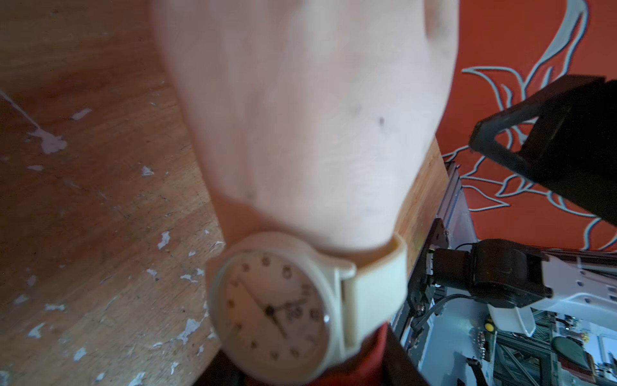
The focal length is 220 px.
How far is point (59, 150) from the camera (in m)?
0.119
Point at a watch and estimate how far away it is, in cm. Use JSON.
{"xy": [299, 306], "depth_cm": 5.0}
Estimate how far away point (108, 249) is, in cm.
12.8
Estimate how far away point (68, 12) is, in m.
0.127
